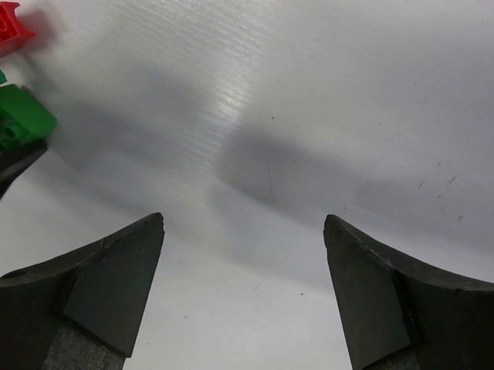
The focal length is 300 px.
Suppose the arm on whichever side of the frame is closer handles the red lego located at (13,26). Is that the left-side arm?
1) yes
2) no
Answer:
1
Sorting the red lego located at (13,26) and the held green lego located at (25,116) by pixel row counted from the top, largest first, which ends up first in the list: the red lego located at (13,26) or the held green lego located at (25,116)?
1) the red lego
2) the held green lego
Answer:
2
